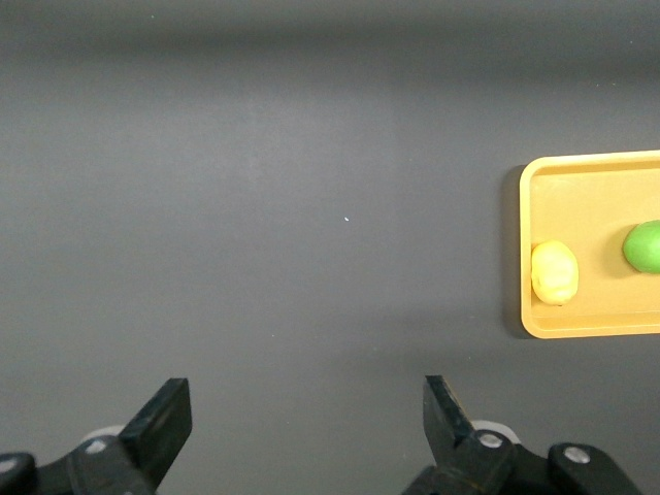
Please estimate how far the potato near (554, 272) lies from the point at (338, 335).
Answer:
0.323 m
Quick one: depth of the tray near (588, 196)?
Answer:
0.589 m
Please verify whether the lens is less than 1 m from the potato near (554, 272). True or false?
Answer:
true
the depth at the point at (338, 335)?
Answer:
0.624 m
Depth estimate for the point at (399, 107), please.
Answer:
0.588 m
depth from camera for the point at (196, 368)
Answer:
0.636 m
Say the depth of the point at (261, 258).
Answer:
0.616 m
